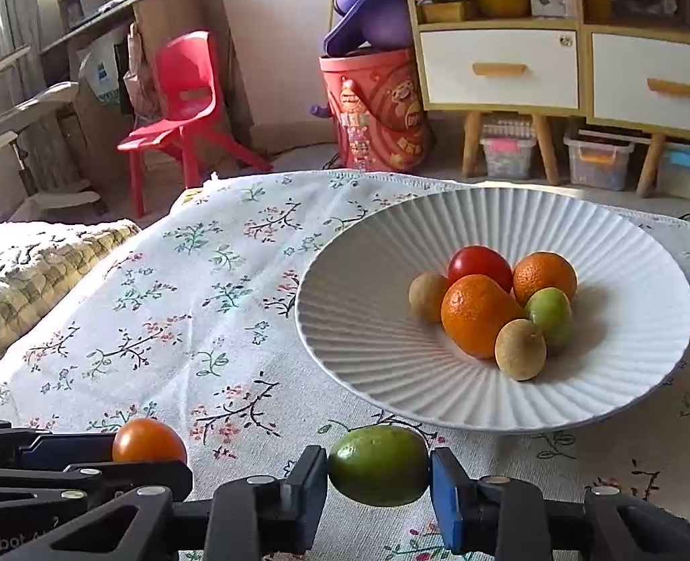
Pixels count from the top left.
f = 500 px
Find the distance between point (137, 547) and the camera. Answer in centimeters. 6.4 centimeters.
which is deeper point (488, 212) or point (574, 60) Point (574, 60).
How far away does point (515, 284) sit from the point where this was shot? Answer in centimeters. 25.4 centimeters.
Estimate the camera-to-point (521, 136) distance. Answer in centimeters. 109.4 centimeters.
